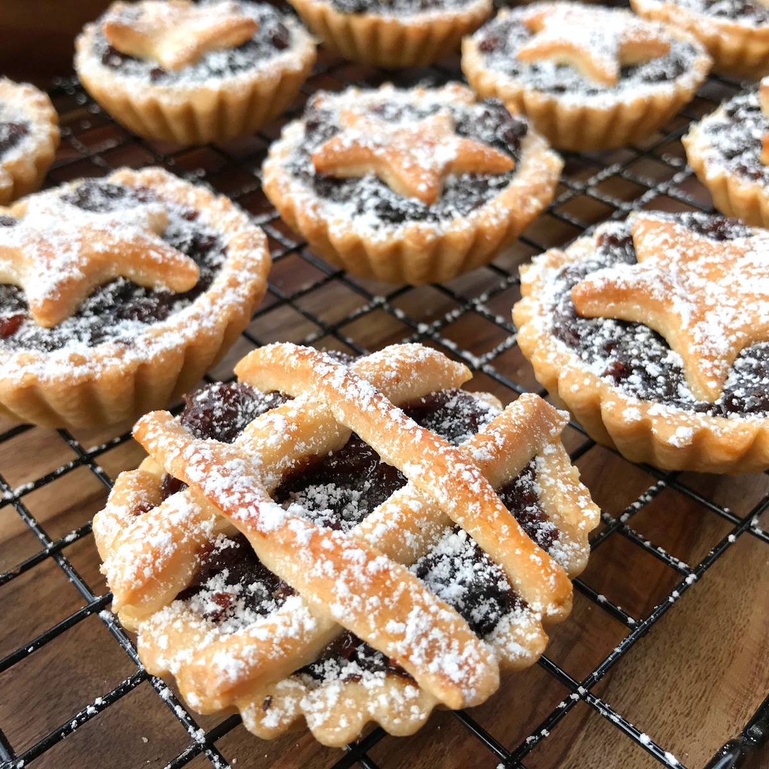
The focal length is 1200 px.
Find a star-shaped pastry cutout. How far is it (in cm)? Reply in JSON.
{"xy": [406, 154], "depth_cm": 24.6}
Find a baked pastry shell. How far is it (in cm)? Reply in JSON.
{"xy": [351, 695], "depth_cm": 16.4}
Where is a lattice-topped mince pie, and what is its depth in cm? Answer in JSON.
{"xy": [343, 539], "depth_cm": 16.7}
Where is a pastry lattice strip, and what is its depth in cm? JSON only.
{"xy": [377, 530], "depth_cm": 17.1}
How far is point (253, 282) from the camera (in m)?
0.229
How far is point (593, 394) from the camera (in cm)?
20.7
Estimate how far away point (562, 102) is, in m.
0.283
